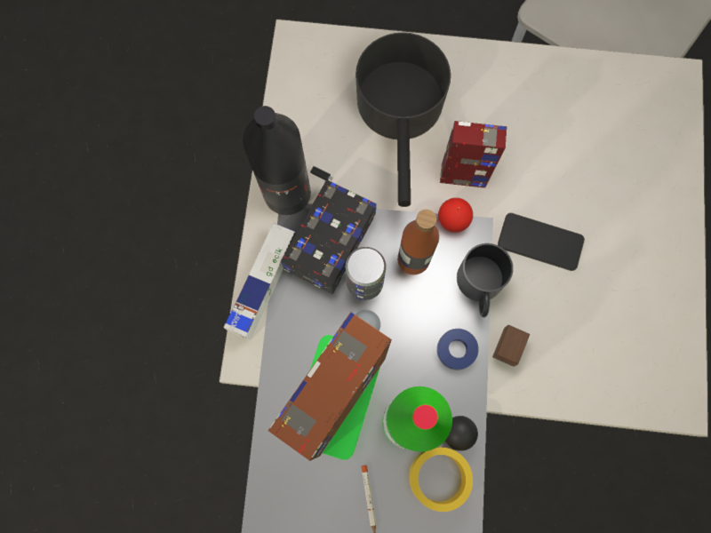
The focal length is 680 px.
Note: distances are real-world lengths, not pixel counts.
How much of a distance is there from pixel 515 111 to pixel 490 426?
1094mm

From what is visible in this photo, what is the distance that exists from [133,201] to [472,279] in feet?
4.621

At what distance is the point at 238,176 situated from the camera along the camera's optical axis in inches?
89.11

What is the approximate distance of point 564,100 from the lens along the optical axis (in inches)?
51.47

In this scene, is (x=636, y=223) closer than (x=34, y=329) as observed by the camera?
Yes

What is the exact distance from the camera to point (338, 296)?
1215 mm

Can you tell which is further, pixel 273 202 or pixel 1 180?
pixel 1 180

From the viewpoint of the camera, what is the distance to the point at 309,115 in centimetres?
130.2

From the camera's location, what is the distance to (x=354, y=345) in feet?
2.452

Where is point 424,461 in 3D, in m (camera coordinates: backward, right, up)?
(-1.100, 0.111, -0.314)

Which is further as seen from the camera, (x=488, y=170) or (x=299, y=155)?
(x=488, y=170)

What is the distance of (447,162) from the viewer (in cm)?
117.0

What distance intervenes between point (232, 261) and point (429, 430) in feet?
4.643

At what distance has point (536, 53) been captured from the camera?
1.332 metres

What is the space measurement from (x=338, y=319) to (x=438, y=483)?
0.324 m

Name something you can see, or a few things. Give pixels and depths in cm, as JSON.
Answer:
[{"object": "mug", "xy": [484, 274], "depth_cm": 122.0}, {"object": "bottle", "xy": [418, 419], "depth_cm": 85.9}]

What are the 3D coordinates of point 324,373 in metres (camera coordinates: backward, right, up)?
(-0.740, -0.033, -0.116)

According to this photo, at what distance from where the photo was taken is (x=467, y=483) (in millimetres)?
1091
